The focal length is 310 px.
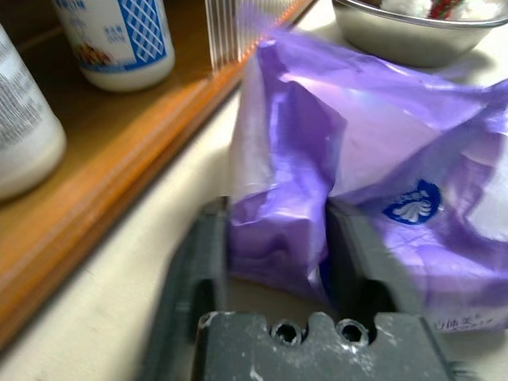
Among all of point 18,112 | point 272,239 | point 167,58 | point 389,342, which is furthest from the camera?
point 167,58

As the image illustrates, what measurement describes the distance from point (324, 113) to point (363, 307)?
59mm

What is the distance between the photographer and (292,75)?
0.108 meters

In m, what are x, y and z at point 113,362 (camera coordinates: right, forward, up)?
(-0.047, 0.102, -0.058)

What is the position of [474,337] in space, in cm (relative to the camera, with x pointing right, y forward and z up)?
(7.6, 10.4, -5.1)

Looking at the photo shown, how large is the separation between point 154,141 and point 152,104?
3.6 centimetres

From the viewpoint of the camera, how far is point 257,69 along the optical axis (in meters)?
0.114

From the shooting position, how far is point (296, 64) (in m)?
0.113

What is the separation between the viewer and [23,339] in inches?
4.16

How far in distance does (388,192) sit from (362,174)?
0.013 metres

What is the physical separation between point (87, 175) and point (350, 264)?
124 mm

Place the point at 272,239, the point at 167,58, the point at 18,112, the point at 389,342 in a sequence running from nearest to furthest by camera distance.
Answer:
the point at 389,342, the point at 272,239, the point at 18,112, the point at 167,58

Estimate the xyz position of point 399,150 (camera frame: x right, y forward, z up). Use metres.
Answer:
(0.045, 0.095, 0.012)

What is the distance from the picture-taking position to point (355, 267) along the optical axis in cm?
7.0

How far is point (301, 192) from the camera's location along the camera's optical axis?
9.1cm

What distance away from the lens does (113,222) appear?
0.136 meters

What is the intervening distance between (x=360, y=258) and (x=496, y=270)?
0.051 meters

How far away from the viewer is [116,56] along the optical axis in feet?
0.555

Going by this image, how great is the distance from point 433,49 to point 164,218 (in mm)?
238

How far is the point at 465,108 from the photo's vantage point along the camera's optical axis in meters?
0.099

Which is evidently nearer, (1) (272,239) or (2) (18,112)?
(1) (272,239)

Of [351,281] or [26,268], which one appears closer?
[351,281]

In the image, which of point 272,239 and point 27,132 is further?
point 27,132
